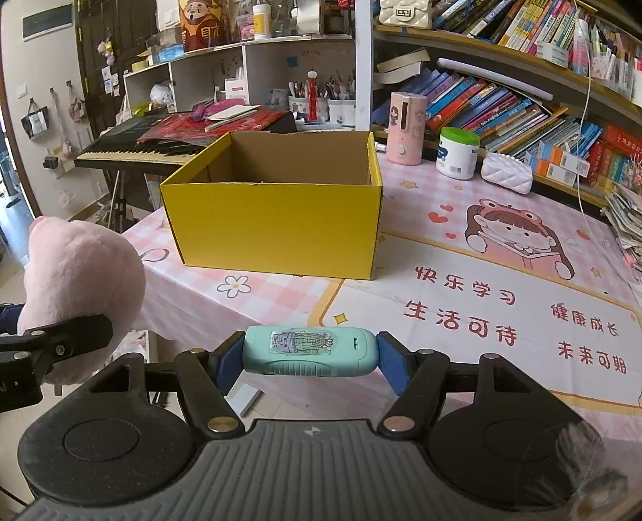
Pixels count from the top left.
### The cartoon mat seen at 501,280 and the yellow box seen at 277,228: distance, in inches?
11.4 inches

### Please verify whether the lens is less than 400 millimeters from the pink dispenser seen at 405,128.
No

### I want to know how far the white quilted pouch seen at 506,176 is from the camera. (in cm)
52.5 centimeters

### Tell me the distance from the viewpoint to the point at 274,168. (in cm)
48.4 centimeters

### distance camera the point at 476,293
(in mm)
318 millimeters

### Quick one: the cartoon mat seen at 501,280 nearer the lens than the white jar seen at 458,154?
Yes

